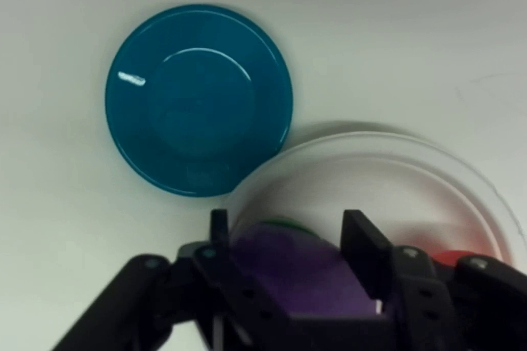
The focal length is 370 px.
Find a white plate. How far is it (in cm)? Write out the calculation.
Location: (381, 174)
Edge pixels: (248, 176), (510, 210)
Size in pixels = sqrt((510 - 248)**2 + (210 - 176)**2) = 264 px
Real size ~ 13.9 cm
Distance from the camera = focal length * real size / size in pixels = 370 * 13.9 / 264 = 19.5 cm
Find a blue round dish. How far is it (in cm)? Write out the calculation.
Location: (198, 97)
Edge pixels: (124, 158), (269, 38)
Size in pixels = sqrt((269 - 124)**2 + (158 - 38)**2) = 188 px
Real size ~ 10.0 cm
Distance from the camera = focal length * real size / size in pixels = 370 * 10.0 / 188 = 19.7 cm
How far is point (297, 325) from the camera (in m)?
0.083
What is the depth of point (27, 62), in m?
0.209
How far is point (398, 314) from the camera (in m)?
0.092
